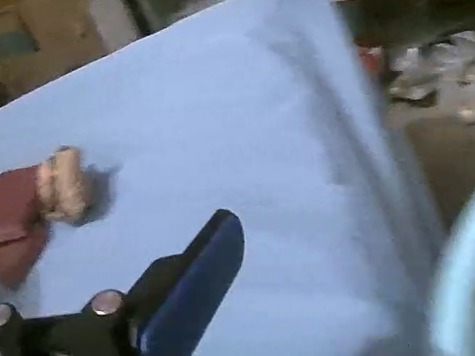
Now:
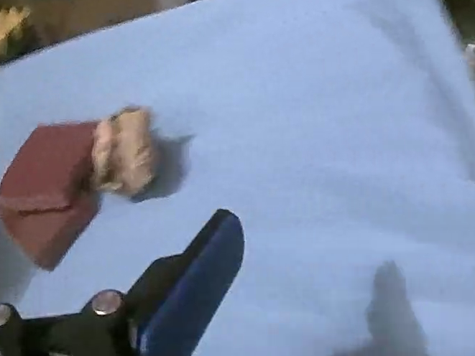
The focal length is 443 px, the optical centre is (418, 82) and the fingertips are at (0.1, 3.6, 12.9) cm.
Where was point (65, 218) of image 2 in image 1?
[25, 246]
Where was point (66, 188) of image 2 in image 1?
[23, 221]
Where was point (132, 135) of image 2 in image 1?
[66, 171]
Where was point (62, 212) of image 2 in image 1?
[22, 241]
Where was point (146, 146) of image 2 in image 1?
[78, 179]
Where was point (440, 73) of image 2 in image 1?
[333, 86]
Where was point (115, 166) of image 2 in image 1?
[56, 198]
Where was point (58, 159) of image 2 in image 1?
[17, 197]
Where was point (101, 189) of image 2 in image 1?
[49, 218]
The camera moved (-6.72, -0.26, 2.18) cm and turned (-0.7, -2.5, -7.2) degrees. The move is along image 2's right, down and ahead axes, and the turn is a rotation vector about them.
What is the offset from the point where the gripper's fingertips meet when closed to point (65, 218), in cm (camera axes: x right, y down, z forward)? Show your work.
In image 1: (25, 246)
Lens distortion: too large to triangulate
Estimated depth ~ 18.2 cm
Right of the camera ~ -20.0 cm
Down from the camera ~ 7.7 cm
Offset = (right, down, depth) - fingertips = (-20.0, 7.7, 18.2) - (0.1, 3.6, 12.9) = (-20.1, 4.1, 5.3) cm
Between the fingers? no
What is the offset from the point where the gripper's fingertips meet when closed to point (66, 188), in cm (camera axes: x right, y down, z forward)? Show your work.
In image 1: (23, 221)
Lens distortion: too large to triangulate
Estimated depth ~ 18.7 cm
Right of the camera ~ -20.1 cm
Down from the camera ~ 6.0 cm
Offset = (right, down, depth) - fingertips = (-20.1, 6.0, 18.7) - (0.1, 3.6, 12.9) = (-20.2, 2.4, 5.8) cm
Between the fingers? no
